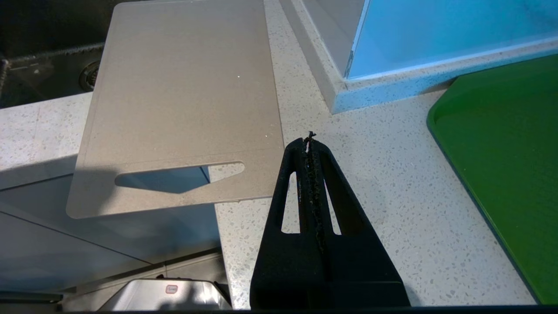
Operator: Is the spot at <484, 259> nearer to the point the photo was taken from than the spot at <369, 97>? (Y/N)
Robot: Y
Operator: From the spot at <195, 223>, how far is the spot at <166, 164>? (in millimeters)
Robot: 463
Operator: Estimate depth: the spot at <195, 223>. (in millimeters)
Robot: 762
